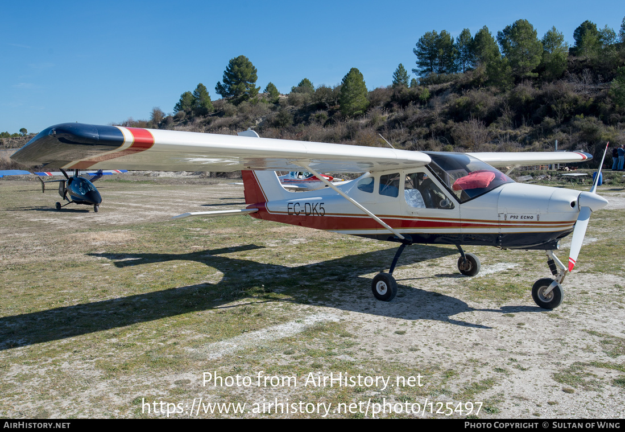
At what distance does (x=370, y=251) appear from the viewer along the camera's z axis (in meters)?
9.61

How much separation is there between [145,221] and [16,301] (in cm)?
870

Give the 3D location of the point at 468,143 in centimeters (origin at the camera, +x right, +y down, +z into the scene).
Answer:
(1376, -640, 3597)

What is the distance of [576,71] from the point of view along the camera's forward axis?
41562 mm

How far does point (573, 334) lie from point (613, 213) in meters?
10.6

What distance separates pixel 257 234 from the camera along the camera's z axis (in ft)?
39.1

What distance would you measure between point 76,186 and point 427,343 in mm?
17841

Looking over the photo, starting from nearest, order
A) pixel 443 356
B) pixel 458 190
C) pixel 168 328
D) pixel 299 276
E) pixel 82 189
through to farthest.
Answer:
pixel 443 356 < pixel 168 328 < pixel 458 190 < pixel 299 276 < pixel 82 189

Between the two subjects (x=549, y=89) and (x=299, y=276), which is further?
(x=549, y=89)

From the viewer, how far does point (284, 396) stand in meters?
3.51

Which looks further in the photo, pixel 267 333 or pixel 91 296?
pixel 91 296

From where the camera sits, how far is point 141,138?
12.6ft

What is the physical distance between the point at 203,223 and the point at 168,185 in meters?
22.1

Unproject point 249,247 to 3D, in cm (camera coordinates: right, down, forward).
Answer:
(-157, 79, 1017)

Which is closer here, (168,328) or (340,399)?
(340,399)

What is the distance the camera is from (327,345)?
14.9 feet

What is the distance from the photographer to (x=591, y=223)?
11.6 metres

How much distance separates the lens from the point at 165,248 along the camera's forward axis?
10055 mm

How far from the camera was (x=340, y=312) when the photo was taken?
5.62m

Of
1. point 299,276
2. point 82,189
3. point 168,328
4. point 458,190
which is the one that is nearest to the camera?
point 168,328

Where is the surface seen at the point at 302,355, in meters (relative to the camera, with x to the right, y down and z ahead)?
(-0.11, 1.47, 4.30)

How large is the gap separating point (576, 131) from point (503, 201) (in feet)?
109

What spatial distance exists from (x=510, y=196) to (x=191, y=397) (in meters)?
4.68
